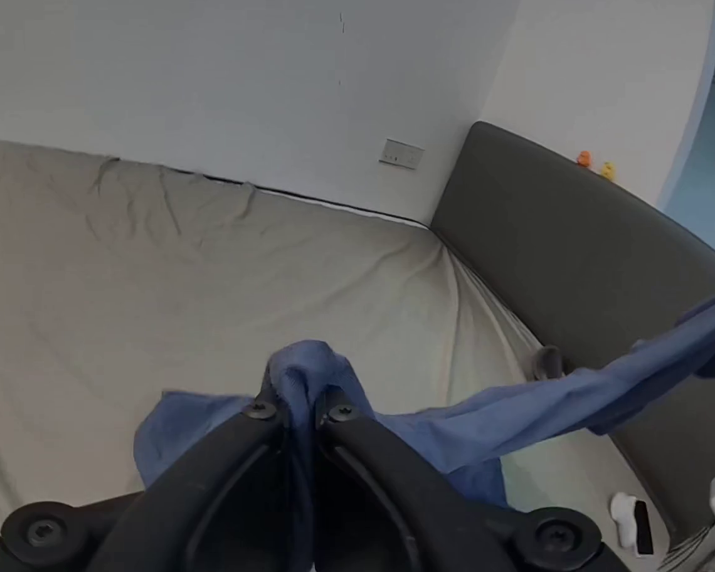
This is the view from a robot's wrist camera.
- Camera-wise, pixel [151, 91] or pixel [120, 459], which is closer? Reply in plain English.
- Depth-wise, of pixel [151, 91] and pixel [120, 459], the nearer is pixel [120, 459].
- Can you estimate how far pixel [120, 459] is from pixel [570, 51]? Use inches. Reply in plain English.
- The segment joining pixel [570, 51] and pixel [120, 459] has a length of 60 inches.
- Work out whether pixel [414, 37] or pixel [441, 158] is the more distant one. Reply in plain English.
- Between pixel [414, 37] and pixel [441, 158], the one lying at greater depth is pixel [441, 158].
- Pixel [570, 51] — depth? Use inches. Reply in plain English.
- From the lens, pixel [570, 51] is about 35 inches away.
